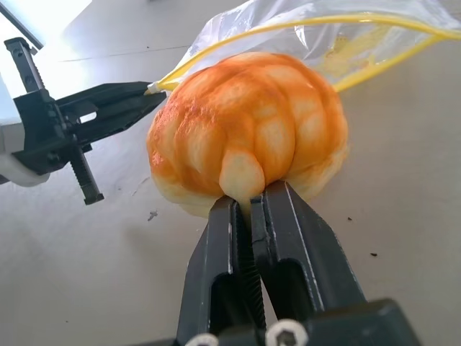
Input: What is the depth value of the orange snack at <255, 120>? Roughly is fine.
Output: approximately 8 cm
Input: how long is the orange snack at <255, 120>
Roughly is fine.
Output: approximately 7 cm
